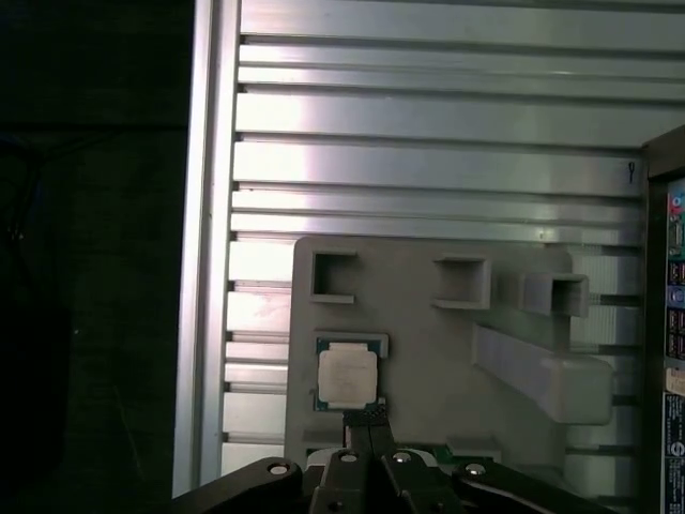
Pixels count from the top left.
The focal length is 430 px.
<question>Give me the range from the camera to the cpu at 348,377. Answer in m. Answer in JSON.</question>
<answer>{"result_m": 0.313}</answer>
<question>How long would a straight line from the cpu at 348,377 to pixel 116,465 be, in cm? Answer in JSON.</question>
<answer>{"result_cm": 115.7}</answer>
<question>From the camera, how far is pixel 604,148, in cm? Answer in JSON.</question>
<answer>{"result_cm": 33.9}</answer>
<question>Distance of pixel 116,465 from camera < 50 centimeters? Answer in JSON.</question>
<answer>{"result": false}</answer>
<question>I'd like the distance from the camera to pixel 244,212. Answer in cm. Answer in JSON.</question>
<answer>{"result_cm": 34.0}</answer>
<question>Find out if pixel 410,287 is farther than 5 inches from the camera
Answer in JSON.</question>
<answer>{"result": true}</answer>
